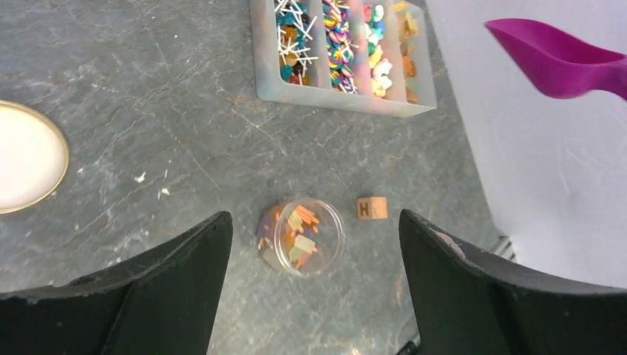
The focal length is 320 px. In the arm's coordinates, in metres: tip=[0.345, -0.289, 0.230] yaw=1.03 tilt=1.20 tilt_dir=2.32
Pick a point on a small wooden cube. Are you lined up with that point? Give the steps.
Small wooden cube: at (371, 205)
Spot straight below the gripper: (192, 236)
Offset right in the picture ~ 0.222 m
Offset up in the picture ~ 0.046 m
Picture right, in the arm's axes = (cos(yaw), sin(yaw)) = (cos(1.03), sin(1.03)) = (0.515, 0.857)
Picture up, in the arm's axes = (-sin(yaw), cos(yaw)) = (-0.857, 0.515)
Move = offset right * picture right + offset up * picture up = 0.222 * (0.515, 0.857) + 0.046 * (-0.857, 0.515) = (0.075, 0.214) m
Target = tip + move = (0.345, -0.289) + (0.075, 0.214) = (0.420, -0.075) m
Distance to move = sqrt(0.075**2 + 0.214**2) = 0.227 m
Lined up (within 0.02 m)? 0.227 >= 0.02, so no
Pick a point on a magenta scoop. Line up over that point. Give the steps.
Magenta scoop: at (568, 66)
Spot straight below the gripper: (192, 236)
Offset right in the picture ~ 0.216 m
Offset up in the picture ~ 0.131 m
Picture right, in the arm's axes = (cos(yaw), sin(yaw)) = (cos(1.03), sin(1.03)) = (0.515, 0.857)
Picture up, in the arm's axes = (-sin(yaw), cos(yaw)) = (-0.857, 0.515)
Move = offset right * picture right + offset up * picture up = 0.216 * (0.515, 0.857) + 0.131 * (-0.857, 0.515) = (-0.001, 0.253) m
Target = tip + move = (0.345, -0.289) + (-0.001, 0.253) = (0.344, -0.036) m
Distance to move = sqrt((-0.001)**2 + 0.253**2) = 0.253 m
Lined up already (within 0.02 m)? 0.253 >= 0.02, so no
